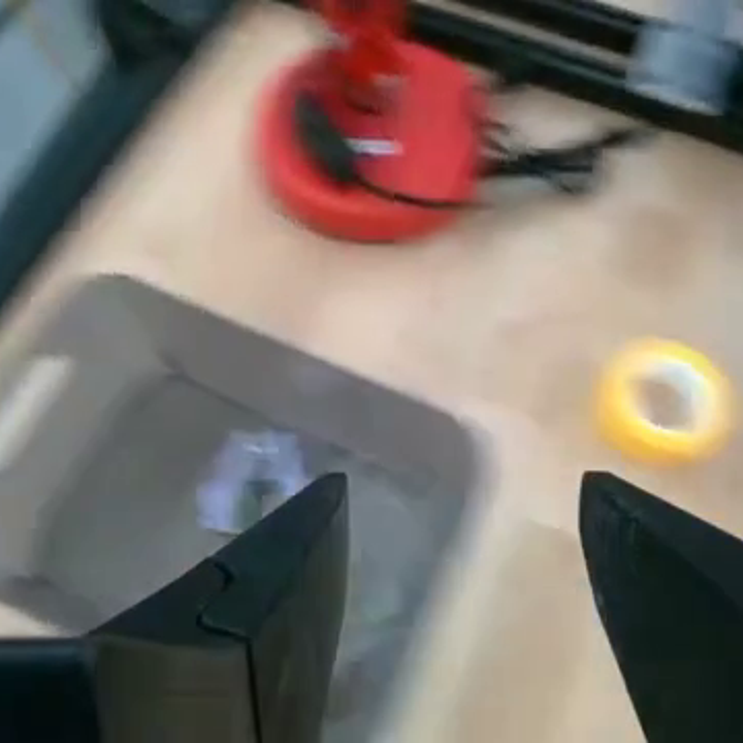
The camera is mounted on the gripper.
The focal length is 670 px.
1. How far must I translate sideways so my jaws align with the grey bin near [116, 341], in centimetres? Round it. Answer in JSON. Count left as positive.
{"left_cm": 14}
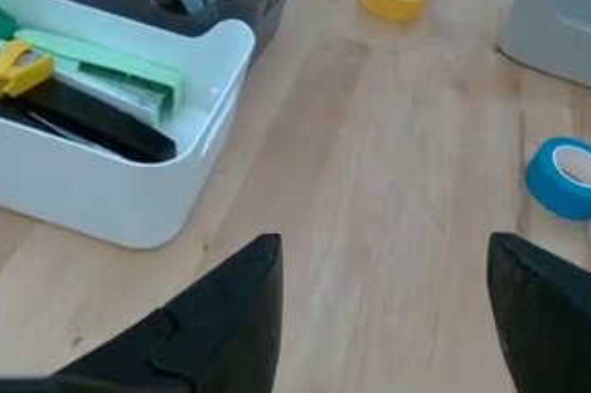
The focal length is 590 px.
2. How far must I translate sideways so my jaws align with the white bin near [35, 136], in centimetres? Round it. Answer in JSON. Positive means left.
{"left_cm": 15}
